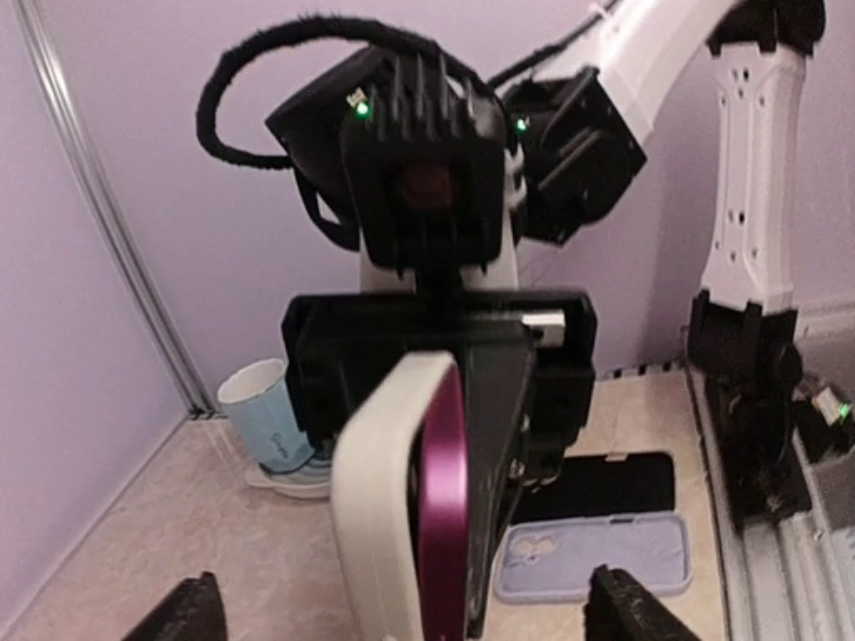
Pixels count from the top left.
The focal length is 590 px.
in gripper frame, up/down to the cream case located at (373,529)?
[a] up: 0.026 metres [b] down: 0.026 metres
Answer: a
in gripper frame, up/down to the phone located at (440,550)?
[a] up: 0.021 metres [b] down: 0.021 metres
Answer: a
Give me the side offset to the phone located at (440,550), measured from the fingertips.
Answer: right: 0.005 metres
